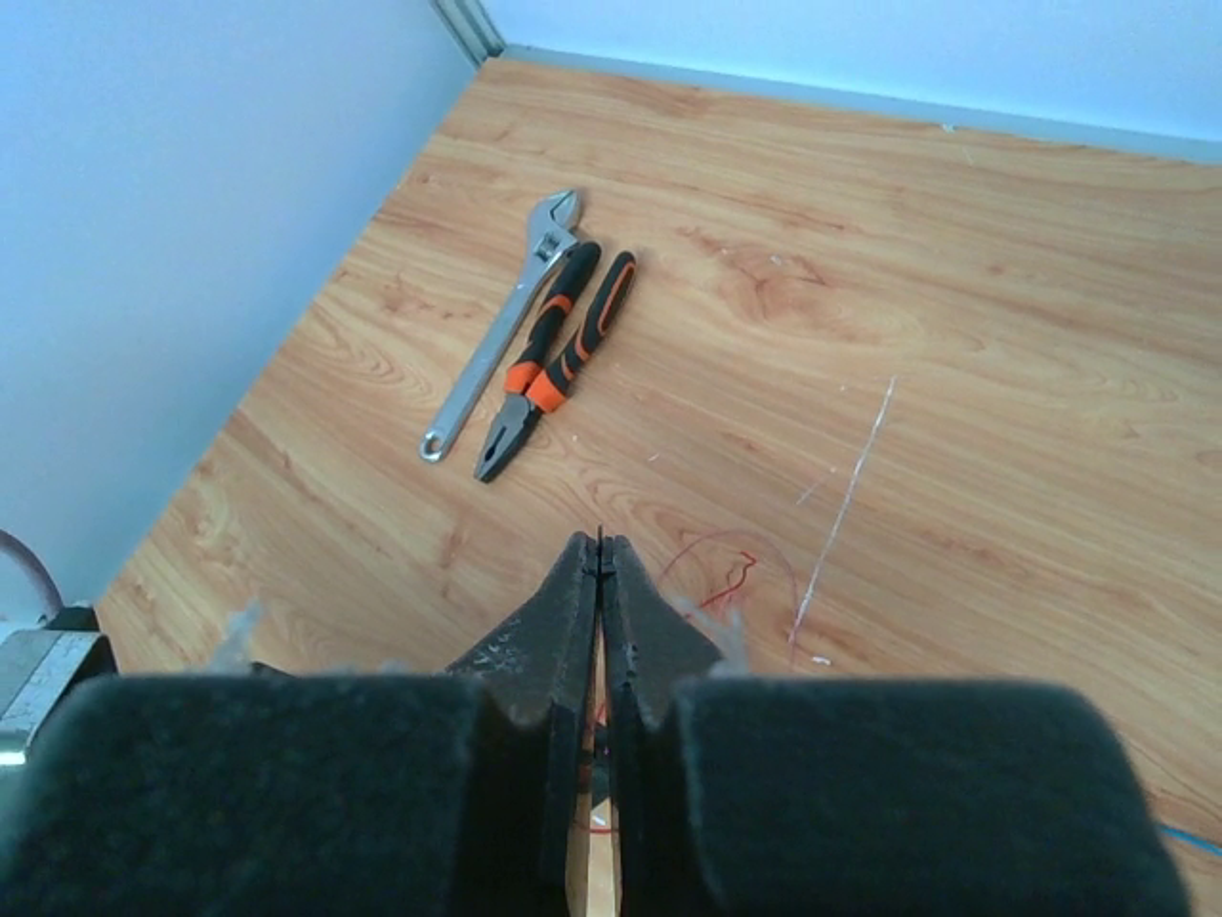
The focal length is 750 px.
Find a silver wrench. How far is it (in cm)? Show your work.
Position in the image: (548, 239)
Edges: (445, 454), (572, 189)
Span in pixels = √((572 - 445)² + (454 - 189)²) = 294 px
Actual span ≈ 23.9 cm
Depth = focal length · actual span / span in pixels = 750 · 23.9 / 294 = 61.0 cm
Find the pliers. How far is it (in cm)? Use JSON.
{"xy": [537, 390], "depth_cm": 53.0}
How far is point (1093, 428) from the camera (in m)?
0.385
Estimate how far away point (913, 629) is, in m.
0.384
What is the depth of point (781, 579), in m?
0.424
